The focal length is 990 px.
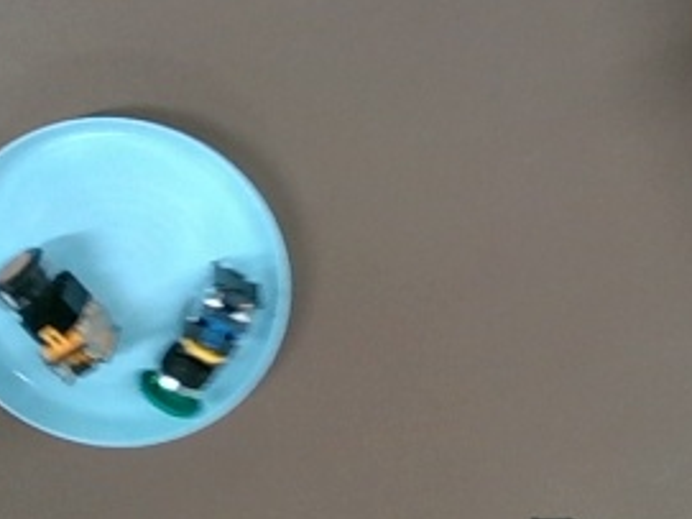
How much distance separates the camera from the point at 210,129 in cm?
51.7

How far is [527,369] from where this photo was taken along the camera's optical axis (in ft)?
1.883

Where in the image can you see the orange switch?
(49, 310)

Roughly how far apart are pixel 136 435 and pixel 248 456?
6.8cm

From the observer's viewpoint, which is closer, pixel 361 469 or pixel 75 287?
pixel 75 287

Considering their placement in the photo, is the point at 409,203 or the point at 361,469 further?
the point at 361,469

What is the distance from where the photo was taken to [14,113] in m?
0.507

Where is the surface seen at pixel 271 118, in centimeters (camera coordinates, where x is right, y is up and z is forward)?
(-3.9, 7.4, 51.7)

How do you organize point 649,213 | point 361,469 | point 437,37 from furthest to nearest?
point 361,469
point 649,213
point 437,37

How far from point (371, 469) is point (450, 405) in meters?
0.060

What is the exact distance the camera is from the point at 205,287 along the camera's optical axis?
0.536m

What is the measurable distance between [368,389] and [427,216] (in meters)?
0.107

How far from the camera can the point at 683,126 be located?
53.3 centimetres

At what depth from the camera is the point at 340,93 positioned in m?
0.515

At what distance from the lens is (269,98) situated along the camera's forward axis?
51.3 centimetres

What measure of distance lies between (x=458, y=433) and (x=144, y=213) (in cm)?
22.0

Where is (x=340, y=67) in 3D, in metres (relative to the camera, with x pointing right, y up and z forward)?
(-0.003, 0.100, 0.510)

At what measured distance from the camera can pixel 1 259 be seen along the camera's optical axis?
1.741 ft

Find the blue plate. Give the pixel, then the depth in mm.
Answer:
(1, 251), 529 mm
